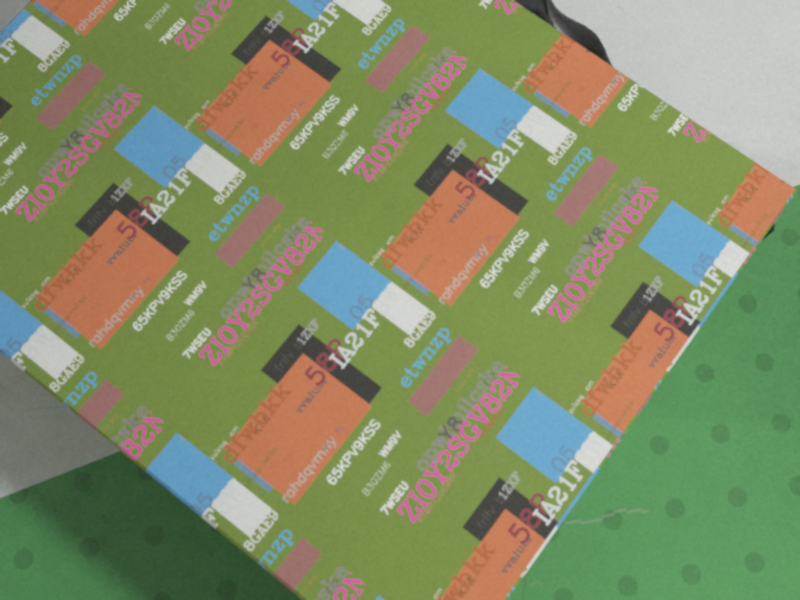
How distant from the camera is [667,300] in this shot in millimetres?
271

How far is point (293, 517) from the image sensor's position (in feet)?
0.84

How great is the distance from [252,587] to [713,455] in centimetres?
14.9

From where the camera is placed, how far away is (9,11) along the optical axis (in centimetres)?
35.6

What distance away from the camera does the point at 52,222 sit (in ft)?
0.91

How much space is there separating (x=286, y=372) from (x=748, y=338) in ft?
0.51

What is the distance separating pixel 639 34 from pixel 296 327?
17.5 cm

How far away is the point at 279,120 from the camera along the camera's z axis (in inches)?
11.20

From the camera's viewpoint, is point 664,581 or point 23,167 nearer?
point 23,167

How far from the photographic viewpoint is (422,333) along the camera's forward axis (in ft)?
0.88

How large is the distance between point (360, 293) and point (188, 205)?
0.05 metres

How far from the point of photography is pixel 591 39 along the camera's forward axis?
34.3 cm

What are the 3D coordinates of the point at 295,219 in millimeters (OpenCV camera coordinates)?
(-29, -22, 276)

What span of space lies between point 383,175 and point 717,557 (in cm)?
15.5

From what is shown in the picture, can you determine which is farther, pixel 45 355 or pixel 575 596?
pixel 575 596

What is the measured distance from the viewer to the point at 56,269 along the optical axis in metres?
0.27

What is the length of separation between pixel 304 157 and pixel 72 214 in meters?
0.07

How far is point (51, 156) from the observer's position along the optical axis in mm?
281

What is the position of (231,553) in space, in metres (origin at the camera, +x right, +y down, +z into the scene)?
(-0.051, 0.077, 0.306)

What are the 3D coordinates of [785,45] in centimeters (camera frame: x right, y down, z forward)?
(13.6, -9.0, 35.5)
